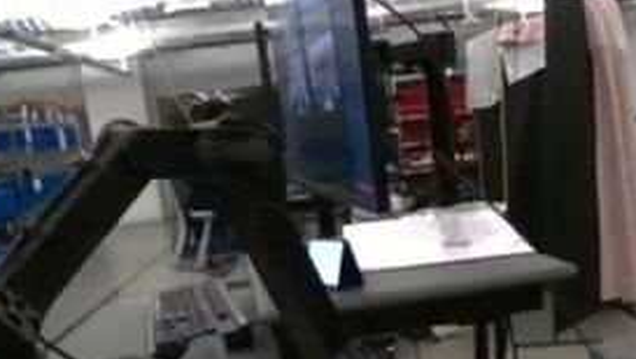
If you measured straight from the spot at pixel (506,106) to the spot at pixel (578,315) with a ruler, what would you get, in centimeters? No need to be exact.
about 104 cm
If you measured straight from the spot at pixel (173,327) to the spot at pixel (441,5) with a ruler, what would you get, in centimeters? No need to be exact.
about 371 cm
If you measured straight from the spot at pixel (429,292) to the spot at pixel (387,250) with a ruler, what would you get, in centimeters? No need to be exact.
about 19 cm
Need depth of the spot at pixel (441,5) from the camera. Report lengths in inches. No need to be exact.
about 179 in
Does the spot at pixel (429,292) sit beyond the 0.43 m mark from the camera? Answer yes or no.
yes
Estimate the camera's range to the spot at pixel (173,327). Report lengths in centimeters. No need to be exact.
about 119 cm
